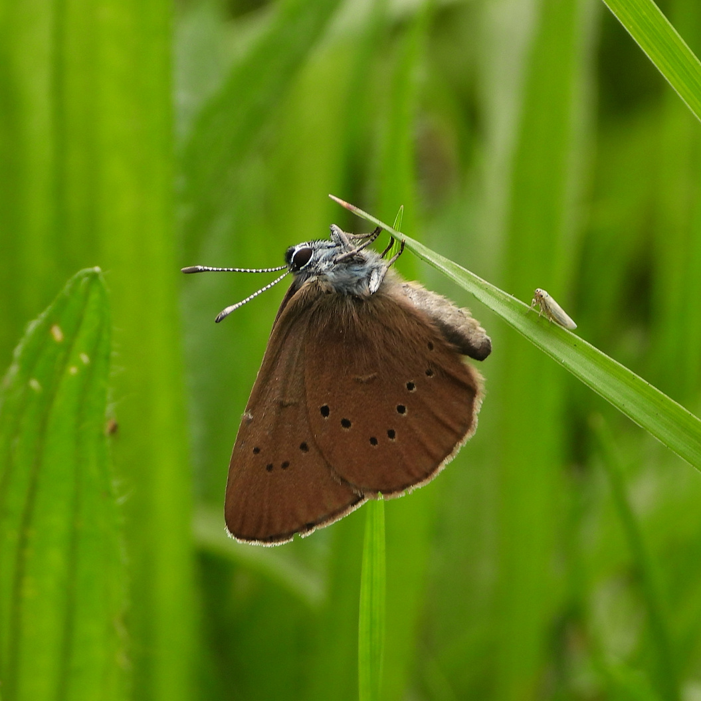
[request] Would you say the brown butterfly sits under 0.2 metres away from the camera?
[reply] Yes
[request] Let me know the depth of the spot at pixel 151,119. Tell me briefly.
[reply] Maybe 0.089 metres.
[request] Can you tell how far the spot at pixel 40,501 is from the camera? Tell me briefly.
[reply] Roughly 0.080 metres from the viewpoint.
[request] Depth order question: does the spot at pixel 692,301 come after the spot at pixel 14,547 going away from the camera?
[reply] Yes
